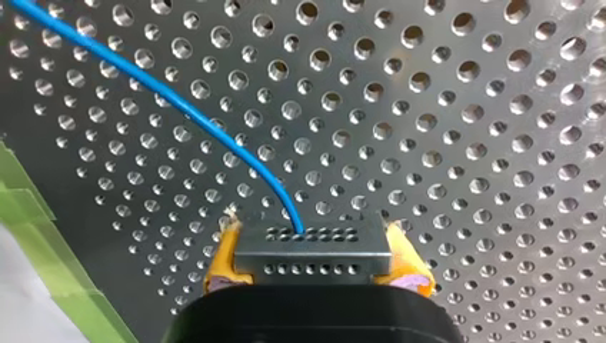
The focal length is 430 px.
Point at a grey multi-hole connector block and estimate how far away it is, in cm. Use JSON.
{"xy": [335, 255], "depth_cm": 11.1}
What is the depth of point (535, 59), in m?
0.178
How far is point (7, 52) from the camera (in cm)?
20.9
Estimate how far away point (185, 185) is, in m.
0.241
